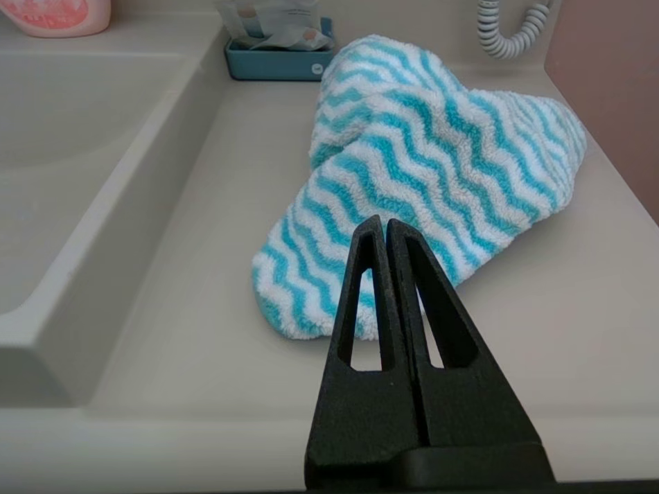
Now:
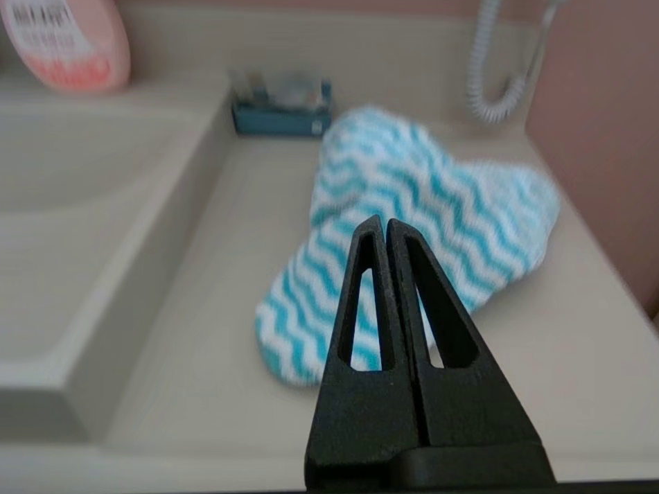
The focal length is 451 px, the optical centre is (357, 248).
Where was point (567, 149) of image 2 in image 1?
[591, 86]
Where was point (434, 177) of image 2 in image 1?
[448, 104]
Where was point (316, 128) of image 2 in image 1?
[316, 69]
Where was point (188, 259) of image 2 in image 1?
[180, 210]
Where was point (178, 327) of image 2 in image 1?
[170, 281]
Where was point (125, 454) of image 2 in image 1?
[113, 416]
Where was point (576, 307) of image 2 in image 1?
[608, 251]
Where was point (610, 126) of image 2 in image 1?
[640, 58]
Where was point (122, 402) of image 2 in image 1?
[111, 362]
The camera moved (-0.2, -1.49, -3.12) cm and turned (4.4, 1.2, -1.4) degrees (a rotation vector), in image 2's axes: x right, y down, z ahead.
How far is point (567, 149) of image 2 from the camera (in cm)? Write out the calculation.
Match in image 1: (591, 86)
Lens distortion: small
With the camera's turn undone = (591, 86) rotated by (-4.4, -1.2, 1.4) degrees = (577, 131)
Parallax in y = 131 - 149 = -18 px
Pixels from centre = 131 - 248 = -117 px
Depth = (focal length * move down - pixels from centre * move ahead) / parallax = (451 * (-1.49) - (-117) * (-3.12)) / (-18) = (-671.99 - 365.04) / (-18) = -1037.03 / (-18) = 57.6 cm
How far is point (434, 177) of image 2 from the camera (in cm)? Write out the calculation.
Match in image 1: (448, 104)
Lens distortion: small
With the camera's turn undone = (448, 104) rotated by (-4.4, -1.2, 1.4) degrees = (439, 144)
Parallax in y = 144 - 177 = -33 px
Pixels from centre = 144 - 248 = -104 px
Depth = (focal length * move down - pixels from centre * move ahead) / parallax = (451 * (-1.49) - (-104) * (-3.12)) / (-33) = (-671.99 - 324.48) / (-33) = -996.47 / (-33) = 30.2 cm
